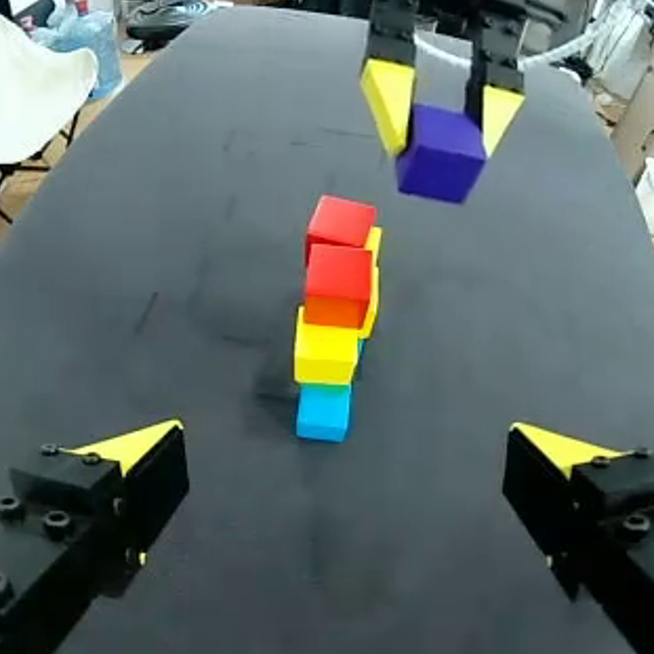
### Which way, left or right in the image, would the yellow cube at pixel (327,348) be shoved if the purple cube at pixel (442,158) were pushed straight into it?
left

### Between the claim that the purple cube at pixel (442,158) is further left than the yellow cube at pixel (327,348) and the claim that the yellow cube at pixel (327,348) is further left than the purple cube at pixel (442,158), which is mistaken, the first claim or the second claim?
the first claim

